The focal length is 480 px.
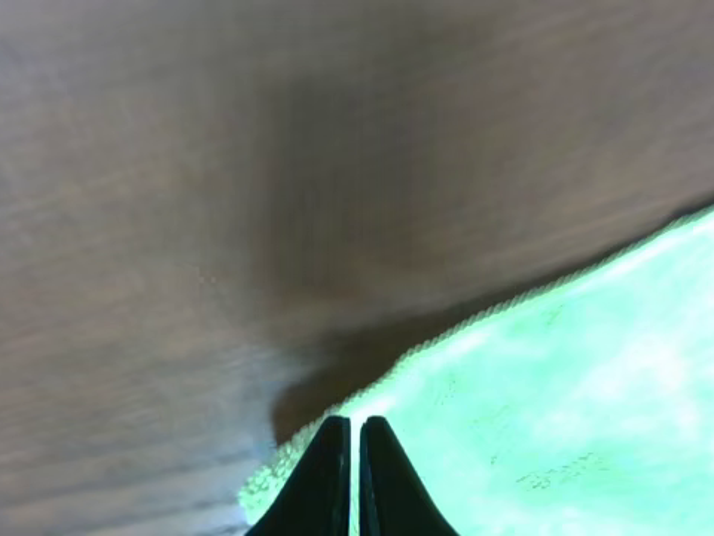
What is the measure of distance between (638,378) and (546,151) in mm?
78

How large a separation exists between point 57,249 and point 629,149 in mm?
192

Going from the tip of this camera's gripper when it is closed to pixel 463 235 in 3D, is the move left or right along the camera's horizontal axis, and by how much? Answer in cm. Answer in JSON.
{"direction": "right", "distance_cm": 3.6}

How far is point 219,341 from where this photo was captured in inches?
6.25

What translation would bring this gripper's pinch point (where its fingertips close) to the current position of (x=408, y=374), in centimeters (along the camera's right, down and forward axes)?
(1.8, 0.0, 6.1)

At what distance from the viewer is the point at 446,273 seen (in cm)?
15.7

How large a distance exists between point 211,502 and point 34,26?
0.173 metres

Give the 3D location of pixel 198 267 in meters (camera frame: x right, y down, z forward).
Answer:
(-0.053, 0.000, 0.160)

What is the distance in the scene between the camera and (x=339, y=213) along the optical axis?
0.520ft

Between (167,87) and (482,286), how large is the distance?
0.124 m

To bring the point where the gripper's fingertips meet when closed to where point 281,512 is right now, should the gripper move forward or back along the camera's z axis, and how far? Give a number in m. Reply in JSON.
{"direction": "back", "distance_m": 0.037}

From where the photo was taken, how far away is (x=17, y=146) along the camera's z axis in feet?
0.537

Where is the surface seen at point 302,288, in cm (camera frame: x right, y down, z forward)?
(-1.8, 0.7, 15.8)

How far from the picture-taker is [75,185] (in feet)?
0.533

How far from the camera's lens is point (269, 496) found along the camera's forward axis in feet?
0.512

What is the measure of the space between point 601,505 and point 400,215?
0.112 metres

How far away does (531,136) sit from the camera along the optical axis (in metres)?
0.157

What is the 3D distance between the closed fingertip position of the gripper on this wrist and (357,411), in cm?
6.2

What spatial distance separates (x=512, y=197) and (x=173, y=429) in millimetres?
135

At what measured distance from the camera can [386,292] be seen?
15.7cm

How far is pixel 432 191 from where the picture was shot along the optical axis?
15.7cm

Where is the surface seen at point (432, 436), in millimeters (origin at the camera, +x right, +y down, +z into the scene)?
(24, 54, 156)
